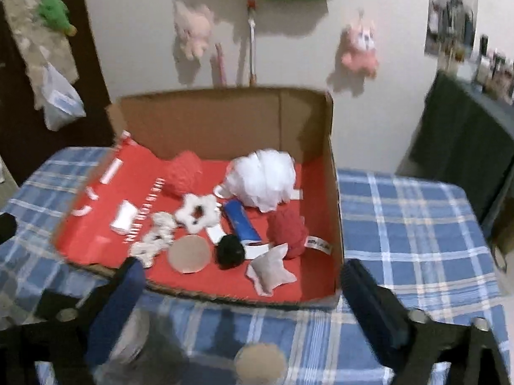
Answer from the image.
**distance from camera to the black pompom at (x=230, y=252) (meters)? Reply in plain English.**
In this image, the depth of the black pompom at (x=230, y=252) is roughly 0.287 m.

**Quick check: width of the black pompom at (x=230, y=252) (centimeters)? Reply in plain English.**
Edge to edge, the black pompom at (x=230, y=252) spans 3.4 cm.

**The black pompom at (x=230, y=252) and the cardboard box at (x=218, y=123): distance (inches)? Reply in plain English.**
The estimated distance from the cardboard box at (x=218, y=123) to the black pompom at (x=230, y=252) is 8.6 in.

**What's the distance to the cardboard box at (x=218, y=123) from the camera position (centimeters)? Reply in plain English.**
The estimated depth of the cardboard box at (x=218, y=123) from the camera is 41.0 cm.

